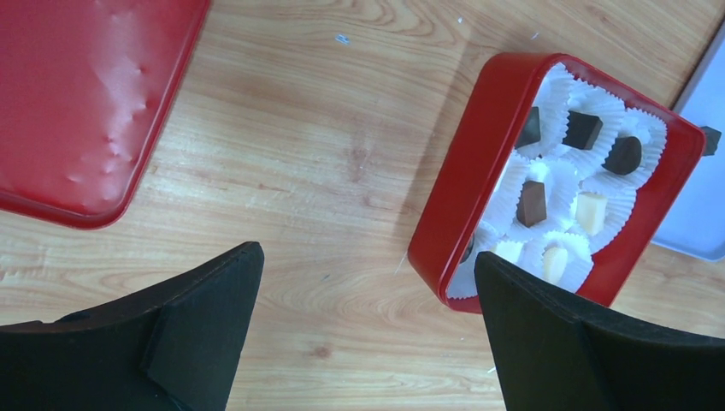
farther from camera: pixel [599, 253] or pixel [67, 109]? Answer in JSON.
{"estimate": "pixel [599, 253]"}
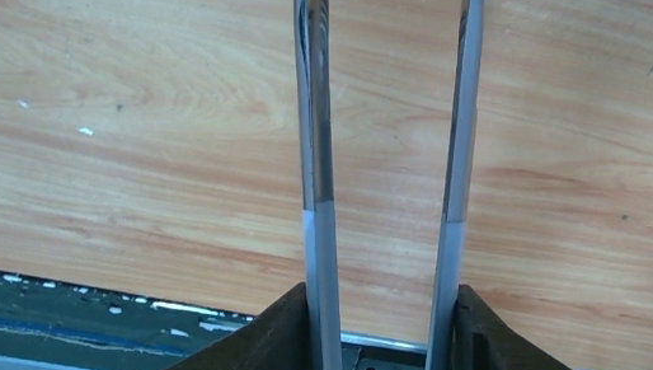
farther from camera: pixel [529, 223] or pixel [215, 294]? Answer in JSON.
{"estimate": "pixel [215, 294]"}
